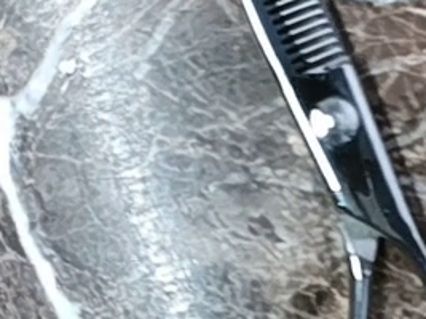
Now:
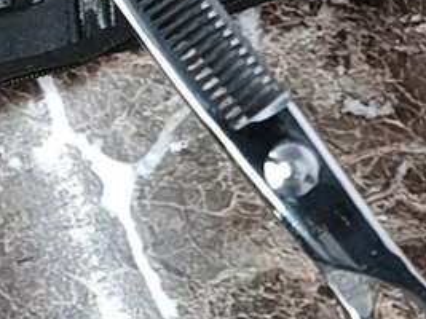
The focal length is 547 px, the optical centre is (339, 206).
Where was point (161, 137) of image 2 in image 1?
[49, 55]
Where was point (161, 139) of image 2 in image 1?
[48, 57]
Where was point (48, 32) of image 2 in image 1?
out of view
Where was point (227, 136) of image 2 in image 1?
moved
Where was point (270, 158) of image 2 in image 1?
moved
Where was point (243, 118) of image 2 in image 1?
moved
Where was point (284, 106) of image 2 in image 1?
moved
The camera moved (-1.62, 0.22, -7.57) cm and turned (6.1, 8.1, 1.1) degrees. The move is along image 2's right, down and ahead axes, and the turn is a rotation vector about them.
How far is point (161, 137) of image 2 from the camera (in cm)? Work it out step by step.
Match in image 1: (49, 55)
Lens distortion: too large to triangulate
Depth ≈ 16.6 cm
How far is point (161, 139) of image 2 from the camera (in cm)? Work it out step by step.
Match in image 1: (48, 57)
Lens distortion: too large to triangulate
Depth ≈ 16.6 cm
